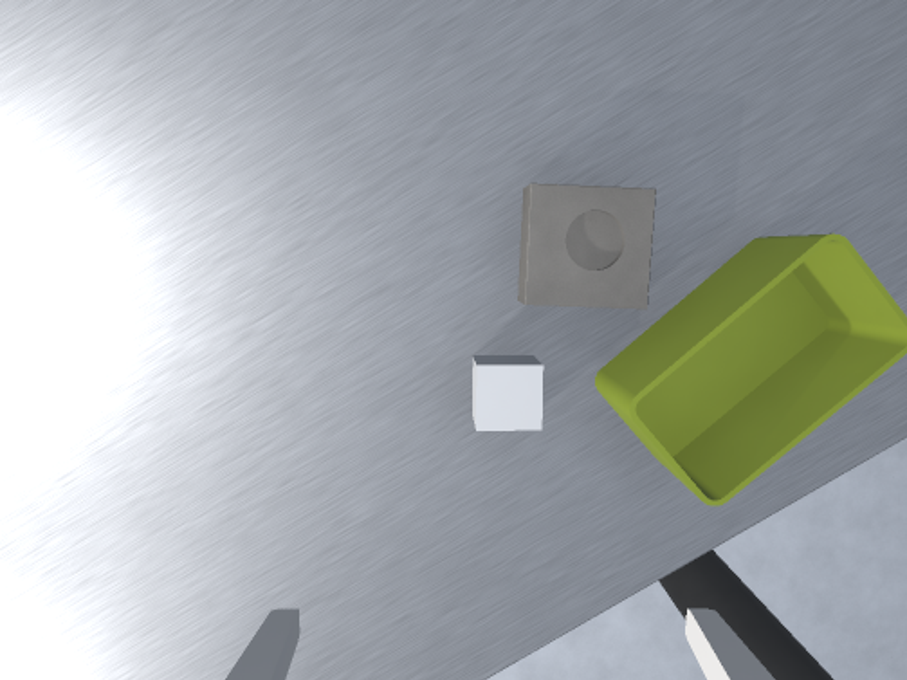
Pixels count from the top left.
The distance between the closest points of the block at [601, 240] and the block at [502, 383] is 3.2 cm.
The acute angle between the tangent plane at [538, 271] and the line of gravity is 90°.
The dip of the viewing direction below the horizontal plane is 83°.
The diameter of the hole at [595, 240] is 3.2 cm.
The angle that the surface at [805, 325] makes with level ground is 0°.
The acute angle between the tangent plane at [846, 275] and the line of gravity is 0°.
